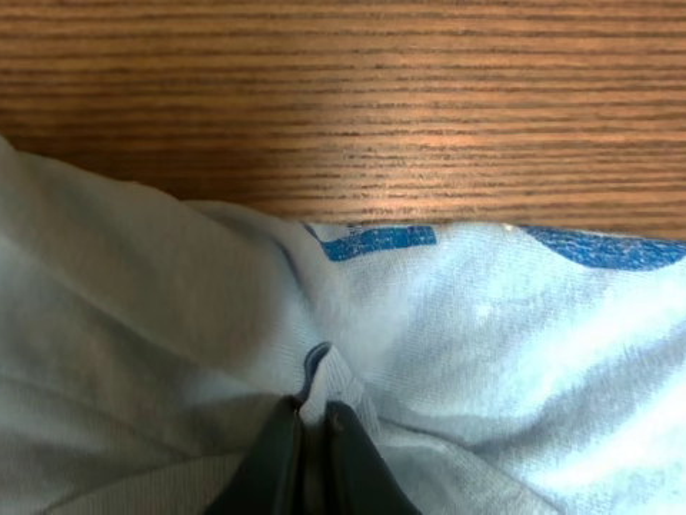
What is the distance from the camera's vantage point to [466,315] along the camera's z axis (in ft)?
0.349

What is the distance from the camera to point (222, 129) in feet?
0.329

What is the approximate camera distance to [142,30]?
9.6cm

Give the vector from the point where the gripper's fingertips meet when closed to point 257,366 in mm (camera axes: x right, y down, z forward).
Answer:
(-12, -10, 5)

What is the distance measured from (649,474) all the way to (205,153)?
0.416ft

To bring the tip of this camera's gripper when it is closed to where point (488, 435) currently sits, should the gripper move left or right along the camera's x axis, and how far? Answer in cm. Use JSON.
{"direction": "right", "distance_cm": 3.9}

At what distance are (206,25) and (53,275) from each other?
63mm

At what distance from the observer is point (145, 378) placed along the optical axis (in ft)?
0.321

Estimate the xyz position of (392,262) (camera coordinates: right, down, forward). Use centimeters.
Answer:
(1.1, 0.1, 10.4)

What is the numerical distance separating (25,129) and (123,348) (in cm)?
5.1

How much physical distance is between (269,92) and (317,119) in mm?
12

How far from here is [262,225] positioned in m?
0.102

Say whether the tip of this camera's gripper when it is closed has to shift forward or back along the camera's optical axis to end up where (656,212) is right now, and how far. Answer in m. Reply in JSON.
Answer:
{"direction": "forward", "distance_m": 0.020}

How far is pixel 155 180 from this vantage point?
100mm

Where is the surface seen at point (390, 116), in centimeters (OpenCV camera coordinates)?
(1.1, -3.2, 10.5)

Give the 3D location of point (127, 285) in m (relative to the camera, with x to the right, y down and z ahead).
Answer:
(-0.046, 0.006, 0.097)

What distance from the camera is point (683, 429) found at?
0.371 feet

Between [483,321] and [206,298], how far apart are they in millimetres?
62

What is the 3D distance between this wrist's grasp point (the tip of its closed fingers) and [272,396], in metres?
0.012

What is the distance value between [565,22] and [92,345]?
12.8 centimetres

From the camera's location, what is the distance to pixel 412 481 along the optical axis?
0.106m

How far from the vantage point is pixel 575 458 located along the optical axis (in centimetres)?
10.8
